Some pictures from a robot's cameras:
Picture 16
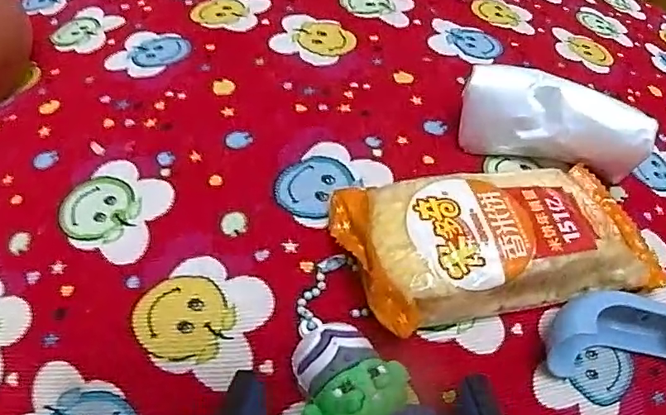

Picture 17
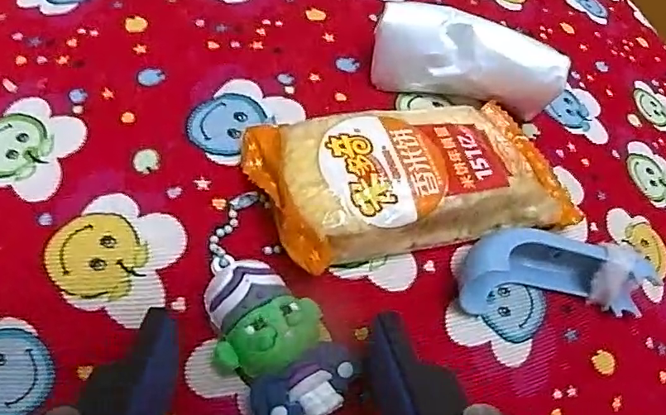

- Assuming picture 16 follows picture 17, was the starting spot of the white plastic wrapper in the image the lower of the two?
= no
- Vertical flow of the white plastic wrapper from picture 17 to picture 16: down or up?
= down
